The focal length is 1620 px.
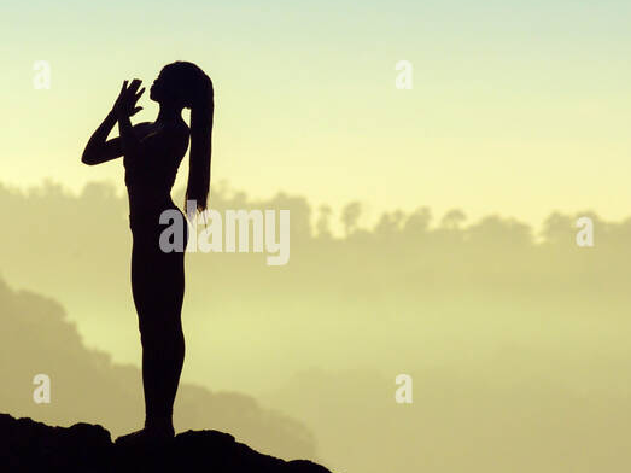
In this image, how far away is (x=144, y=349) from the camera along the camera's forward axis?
1828 cm

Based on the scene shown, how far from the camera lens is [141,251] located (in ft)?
59.7

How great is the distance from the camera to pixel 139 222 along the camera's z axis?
18.2m

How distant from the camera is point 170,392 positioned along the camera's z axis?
18.1m

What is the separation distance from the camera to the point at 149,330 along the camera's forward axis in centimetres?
1824

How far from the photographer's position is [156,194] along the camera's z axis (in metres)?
18.1
